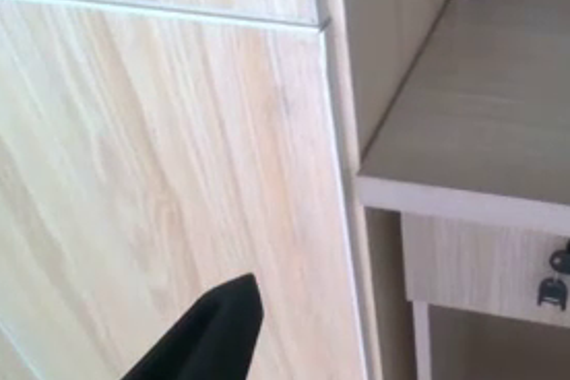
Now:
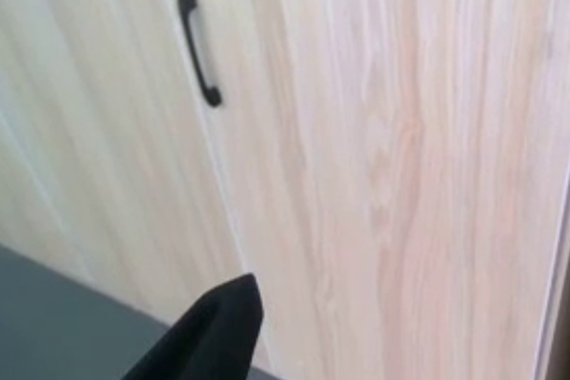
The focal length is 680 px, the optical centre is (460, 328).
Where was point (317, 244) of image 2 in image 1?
[106, 335]
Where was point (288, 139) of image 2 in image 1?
[34, 230]
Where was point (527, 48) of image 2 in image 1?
[261, 106]
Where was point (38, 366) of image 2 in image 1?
out of view
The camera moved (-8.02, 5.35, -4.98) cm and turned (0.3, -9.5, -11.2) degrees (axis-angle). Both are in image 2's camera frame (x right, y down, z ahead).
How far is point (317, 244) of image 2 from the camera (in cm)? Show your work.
Match in image 1: (106, 335)
Lens distortion: small
With the camera's turn undone = (106, 335) rotated by (-0.3, 9.5, 11.2) degrees = (243, 284)
Disparity in x = 243 - 317 = -74 px
Pixels from centre = 243 - 460 = -217 px
Depth = (focal length × move right - pixels from centre × move ahead) / disparity = (680 × (-8.02) - (-217) × (-4.98)) / (-74) = (-5453.6 - 1080.66) / (-74) = -6534.26 / (-74) = 88.3 cm
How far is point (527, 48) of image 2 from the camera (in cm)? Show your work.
Match in image 1: (261, 106)
Lens distortion: small
With the camera's turn undone = (261, 106) rotated by (-0.3, 9.5, 11.2) degrees = (423, 94)
Disparity in x = 423 - 527 = -104 px
Pixels from centre = 423 - 460 = -37 px
Depth = (focal length × move right - pixels from centre × move ahead) / disparity = (680 × (-8.02) - (-37) × (-4.98)) / (-104) = (-5453.6 - 184.26) / (-104) = -5637.86 / (-104) = 54.2 cm
